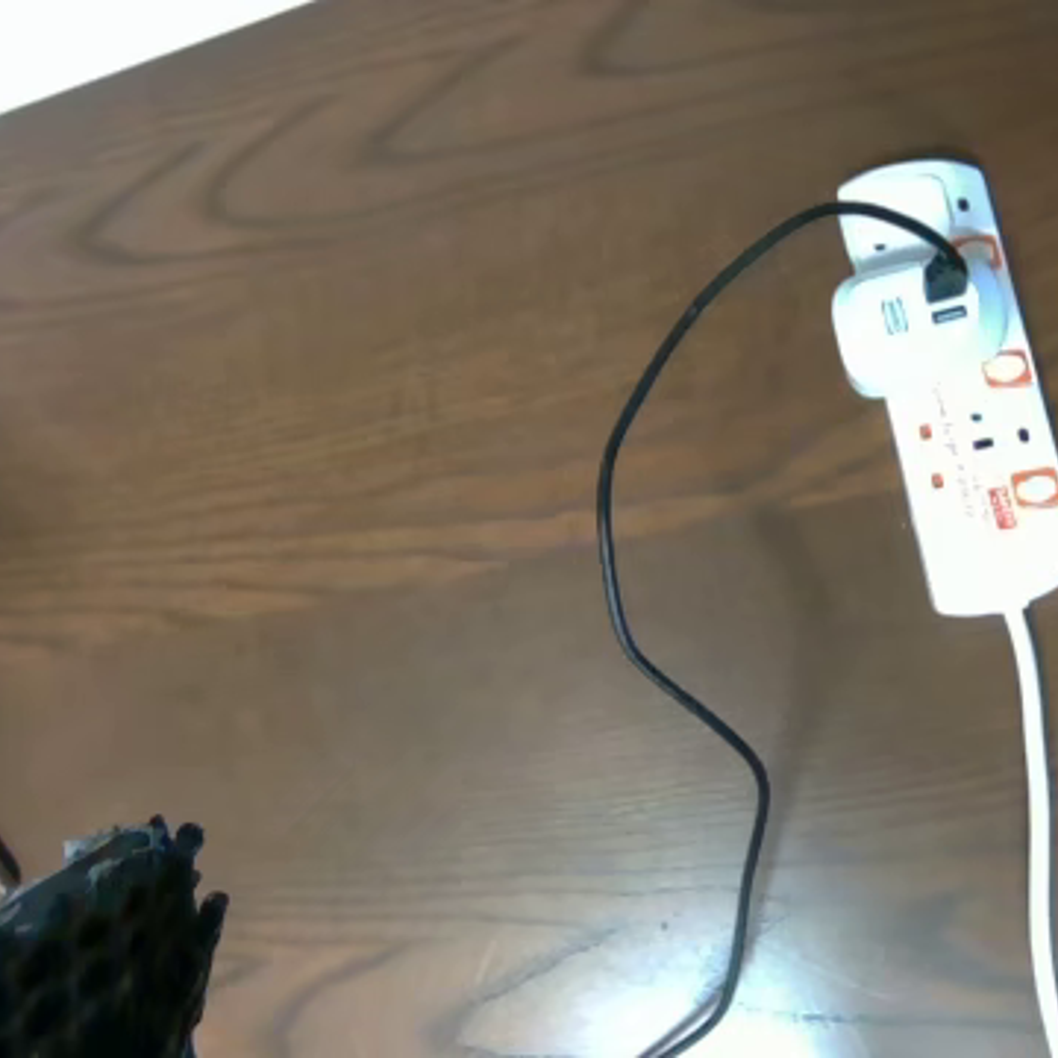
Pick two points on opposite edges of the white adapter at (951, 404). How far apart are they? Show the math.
Actual size: about 20.5 cm
Edge pixels: (885, 167), (1009, 608)
Size in the image = sqrt((1009 - 885)^2 + (608 - 167)^2) = 458 px
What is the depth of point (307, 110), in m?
0.549
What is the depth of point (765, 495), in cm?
45.9
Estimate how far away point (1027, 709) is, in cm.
41.4
